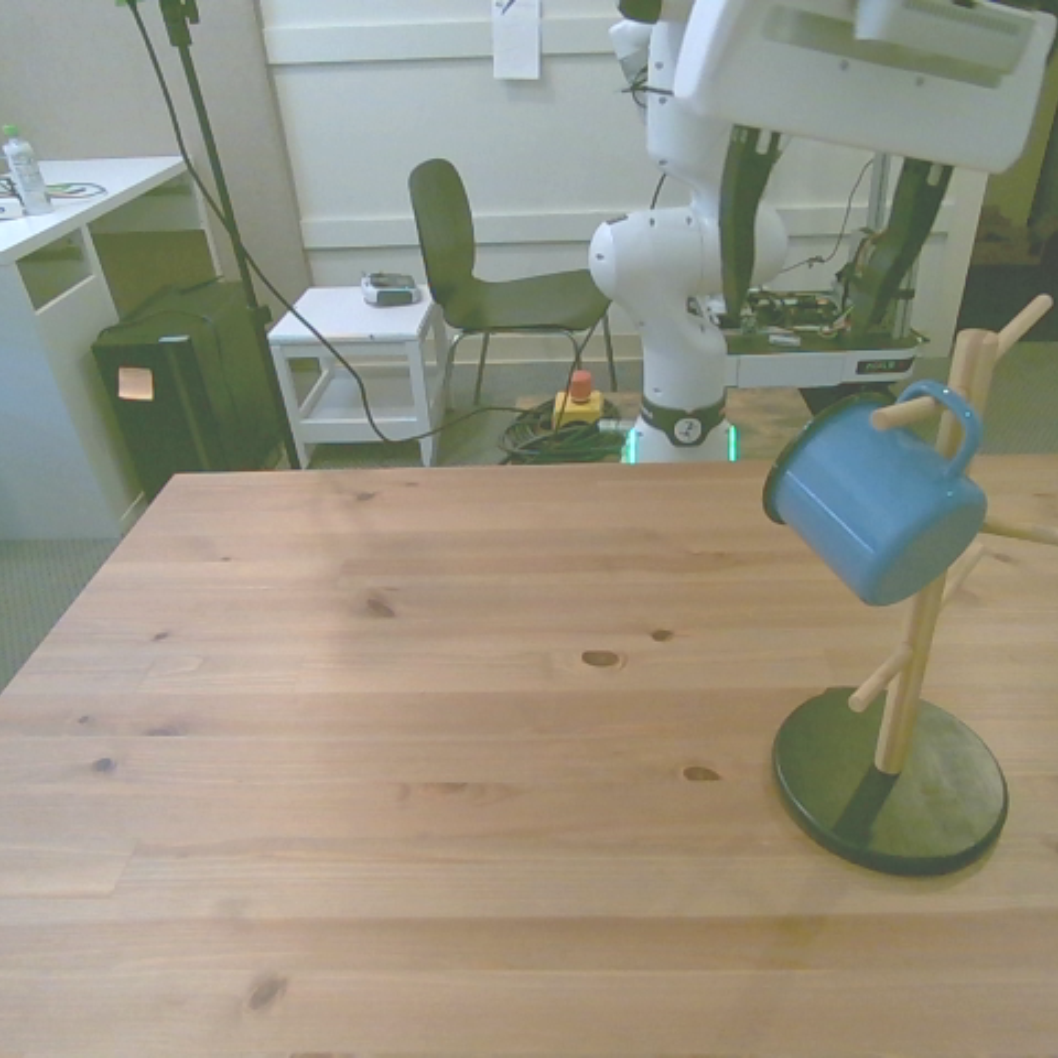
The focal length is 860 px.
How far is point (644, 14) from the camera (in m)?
0.845
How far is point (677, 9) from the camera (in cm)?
83.8
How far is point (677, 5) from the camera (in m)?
0.831
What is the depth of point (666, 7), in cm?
83.4
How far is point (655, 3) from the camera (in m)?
0.827
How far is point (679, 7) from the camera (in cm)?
83.4
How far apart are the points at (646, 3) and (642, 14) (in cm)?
2.0
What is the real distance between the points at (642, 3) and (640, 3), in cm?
0.2
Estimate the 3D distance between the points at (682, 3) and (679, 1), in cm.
0.4
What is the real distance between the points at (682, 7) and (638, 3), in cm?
4.4
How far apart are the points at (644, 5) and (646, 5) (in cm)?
0.2
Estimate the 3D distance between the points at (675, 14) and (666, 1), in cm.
2.5
